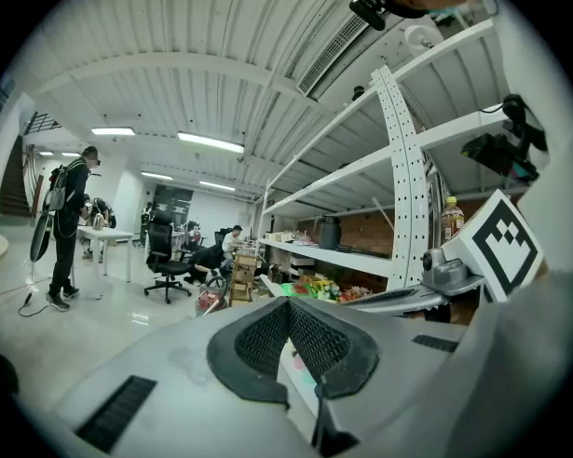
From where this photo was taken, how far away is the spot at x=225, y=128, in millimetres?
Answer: 2136 mm.
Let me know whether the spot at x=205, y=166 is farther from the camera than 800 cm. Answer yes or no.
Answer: No.
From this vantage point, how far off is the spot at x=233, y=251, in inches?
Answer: 134.3 in.
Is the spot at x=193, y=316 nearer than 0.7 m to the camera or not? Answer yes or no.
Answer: No.
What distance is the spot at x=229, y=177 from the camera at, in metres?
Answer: 4.456 m.
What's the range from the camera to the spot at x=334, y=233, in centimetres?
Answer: 85.2 cm.
